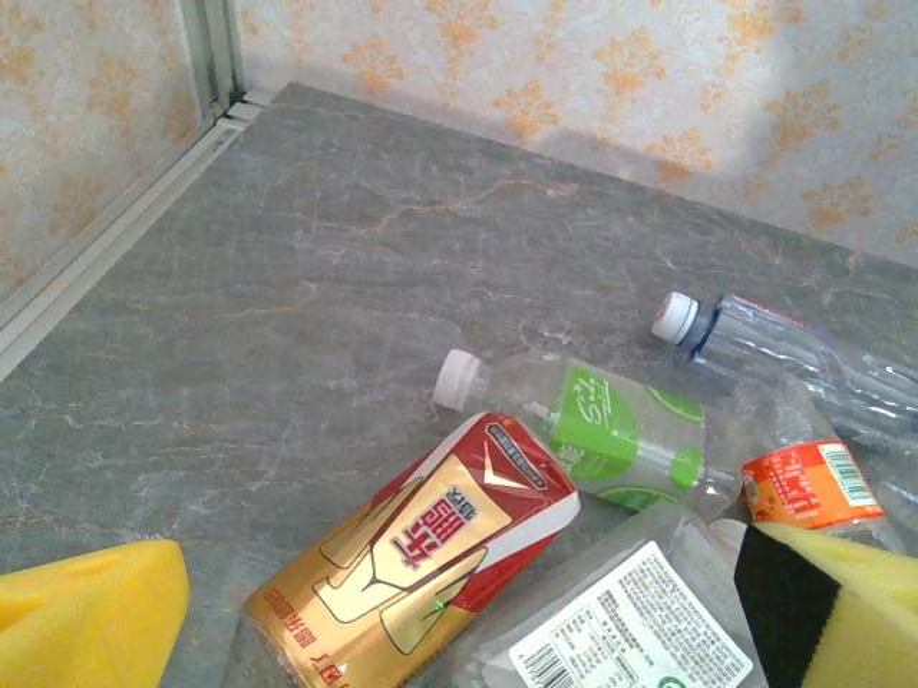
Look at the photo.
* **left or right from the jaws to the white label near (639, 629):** Right.
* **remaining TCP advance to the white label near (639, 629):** 8.6cm.
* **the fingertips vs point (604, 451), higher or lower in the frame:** Lower.
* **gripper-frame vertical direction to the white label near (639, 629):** Down.
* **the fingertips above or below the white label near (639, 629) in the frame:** Above.
